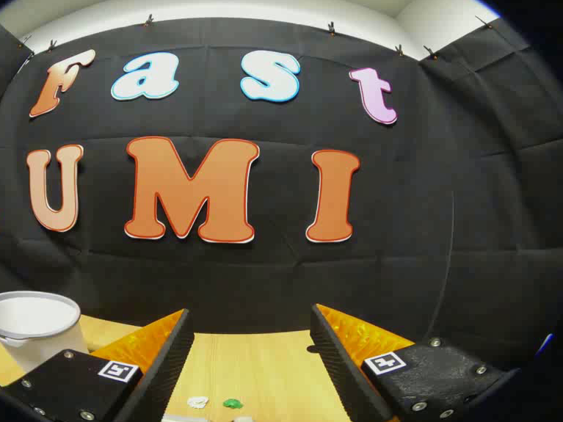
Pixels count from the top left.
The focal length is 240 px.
[INFO] proximity winner the surface at column 363, row 108 vs the table located at column 269, row 364: the table located at column 269, row 364
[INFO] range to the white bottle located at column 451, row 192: not in view
[INFO] depth to the surface at column 301, row 224: 589 mm
